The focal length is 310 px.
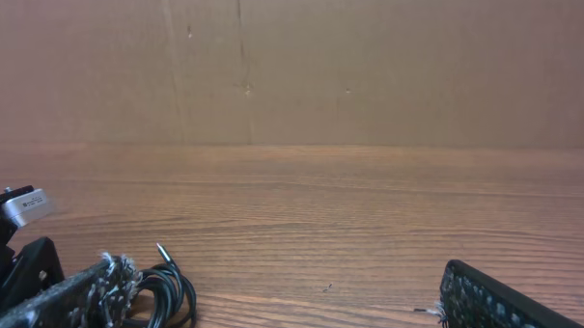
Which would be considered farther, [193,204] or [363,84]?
[363,84]

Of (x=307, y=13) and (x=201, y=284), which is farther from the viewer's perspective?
(x=307, y=13)

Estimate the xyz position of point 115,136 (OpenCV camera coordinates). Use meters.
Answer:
(-0.390, -0.061, 0.687)

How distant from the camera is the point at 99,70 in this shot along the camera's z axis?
2.048 feet

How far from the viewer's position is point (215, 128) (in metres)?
0.647

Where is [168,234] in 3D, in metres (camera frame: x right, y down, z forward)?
(-0.157, 0.090, 0.399)

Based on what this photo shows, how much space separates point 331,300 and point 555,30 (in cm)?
54.9

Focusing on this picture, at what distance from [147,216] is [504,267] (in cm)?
43.8

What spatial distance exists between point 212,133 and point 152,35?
216mm

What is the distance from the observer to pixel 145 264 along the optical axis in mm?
353

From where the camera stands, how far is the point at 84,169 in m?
0.581

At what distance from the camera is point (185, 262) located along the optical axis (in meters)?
0.353

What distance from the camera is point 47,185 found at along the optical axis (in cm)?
53.0

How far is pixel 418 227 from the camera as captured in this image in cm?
39.1

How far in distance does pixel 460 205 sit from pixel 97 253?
1.544 ft

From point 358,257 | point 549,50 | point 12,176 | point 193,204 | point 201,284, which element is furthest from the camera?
point 12,176

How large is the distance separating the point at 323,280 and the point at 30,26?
72.5cm

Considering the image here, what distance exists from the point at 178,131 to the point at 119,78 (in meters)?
0.154

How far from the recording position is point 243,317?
28.8 cm

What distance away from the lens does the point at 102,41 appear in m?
0.598

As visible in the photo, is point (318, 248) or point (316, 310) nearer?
point (316, 310)

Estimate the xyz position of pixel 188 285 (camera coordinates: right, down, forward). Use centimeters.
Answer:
(-9.9, 11.6, 30.1)

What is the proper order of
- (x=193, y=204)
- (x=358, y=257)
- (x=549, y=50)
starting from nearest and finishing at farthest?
(x=358, y=257)
(x=193, y=204)
(x=549, y=50)
